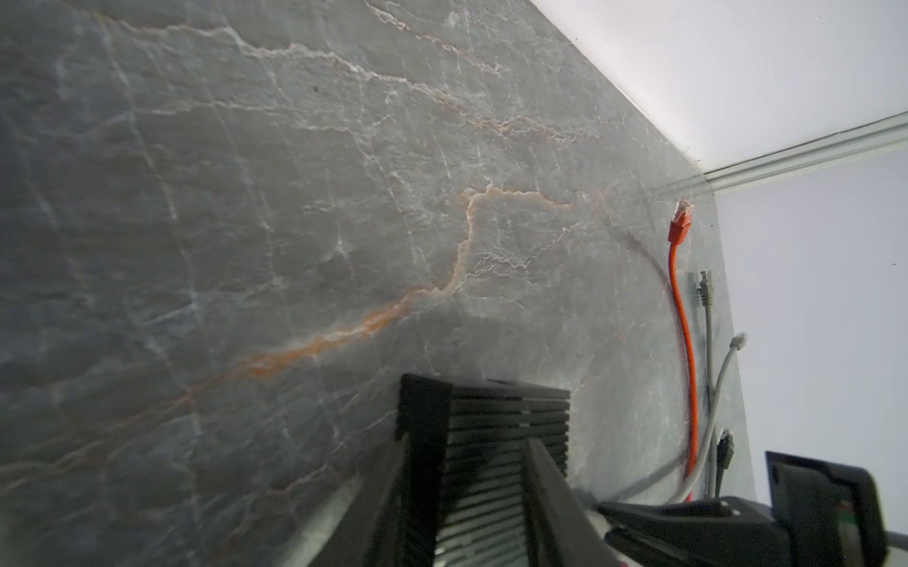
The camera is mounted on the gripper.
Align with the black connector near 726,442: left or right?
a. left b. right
b. right
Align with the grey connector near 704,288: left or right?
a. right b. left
a. right
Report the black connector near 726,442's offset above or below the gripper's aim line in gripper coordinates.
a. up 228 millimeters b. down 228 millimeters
b. down 228 millimeters
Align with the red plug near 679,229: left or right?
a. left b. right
b. right
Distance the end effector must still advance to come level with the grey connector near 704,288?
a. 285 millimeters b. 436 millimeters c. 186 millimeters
a. 285 millimeters
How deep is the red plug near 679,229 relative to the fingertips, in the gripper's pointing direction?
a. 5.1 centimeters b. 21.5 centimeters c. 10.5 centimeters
b. 21.5 centimeters
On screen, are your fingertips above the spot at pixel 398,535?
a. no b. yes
b. yes
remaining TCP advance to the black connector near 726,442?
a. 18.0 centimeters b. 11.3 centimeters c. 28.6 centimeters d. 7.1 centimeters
a. 18.0 centimeters
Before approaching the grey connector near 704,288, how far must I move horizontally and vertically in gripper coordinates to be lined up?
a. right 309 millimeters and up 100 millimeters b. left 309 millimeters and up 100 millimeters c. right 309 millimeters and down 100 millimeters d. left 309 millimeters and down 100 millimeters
c. right 309 millimeters and down 100 millimeters
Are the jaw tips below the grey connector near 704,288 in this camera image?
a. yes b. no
a. yes
